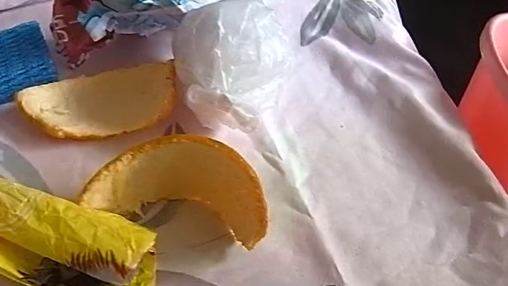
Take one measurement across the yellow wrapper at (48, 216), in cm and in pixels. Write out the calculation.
Real span ≈ 2.3 cm
Opposite edges: (34, 254), (56, 196)
Span in pixels = √((56 - 34)² + (254 - 196)²) = 62 px
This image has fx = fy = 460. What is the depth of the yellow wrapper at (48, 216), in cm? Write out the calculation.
Depth = focal length · real span / span in pixels = 460 · 2.3 / 62 = 17.1 cm
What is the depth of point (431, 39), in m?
0.64
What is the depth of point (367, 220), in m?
0.21
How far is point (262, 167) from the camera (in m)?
0.22
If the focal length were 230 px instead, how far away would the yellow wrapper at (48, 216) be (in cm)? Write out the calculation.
Depth = focal length · real span / span in pixels = 230 · 2.3 / 62 = 8.5 cm
